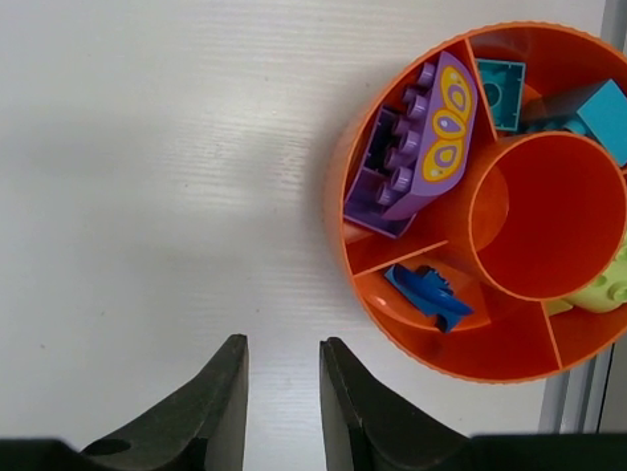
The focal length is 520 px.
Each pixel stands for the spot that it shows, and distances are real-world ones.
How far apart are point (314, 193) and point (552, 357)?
15.0cm

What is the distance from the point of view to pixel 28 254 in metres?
0.290

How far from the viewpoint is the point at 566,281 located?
0.208 metres

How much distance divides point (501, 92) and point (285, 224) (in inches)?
5.19

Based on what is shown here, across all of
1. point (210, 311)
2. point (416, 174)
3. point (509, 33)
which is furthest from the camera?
point (210, 311)

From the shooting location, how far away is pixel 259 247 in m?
0.304

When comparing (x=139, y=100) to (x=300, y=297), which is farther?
(x=300, y=297)

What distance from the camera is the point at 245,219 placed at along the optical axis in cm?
30.1

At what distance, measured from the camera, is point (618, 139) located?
22.3 cm

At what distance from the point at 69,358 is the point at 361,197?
0.652 ft

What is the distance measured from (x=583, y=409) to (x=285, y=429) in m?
0.202

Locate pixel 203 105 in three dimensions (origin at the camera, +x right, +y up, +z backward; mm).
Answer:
(-61, 72, -291)

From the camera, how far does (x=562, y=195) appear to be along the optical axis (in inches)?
9.11

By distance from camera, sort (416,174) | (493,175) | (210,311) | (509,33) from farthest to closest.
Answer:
(210,311) → (493,175) → (509,33) → (416,174)

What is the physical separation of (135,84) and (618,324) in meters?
0.269

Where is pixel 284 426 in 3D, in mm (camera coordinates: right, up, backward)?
(-18, -119, -318)

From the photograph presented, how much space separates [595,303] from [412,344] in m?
0.086

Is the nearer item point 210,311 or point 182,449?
point 182,449

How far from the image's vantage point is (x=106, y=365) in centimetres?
30.2

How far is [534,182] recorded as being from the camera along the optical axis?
25.0 centimetres

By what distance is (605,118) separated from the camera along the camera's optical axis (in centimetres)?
22.2

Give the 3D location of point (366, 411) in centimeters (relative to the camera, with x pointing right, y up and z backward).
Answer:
(0.9, -3.0, -8.7)

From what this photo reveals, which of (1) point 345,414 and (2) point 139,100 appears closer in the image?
(1) point 345,414
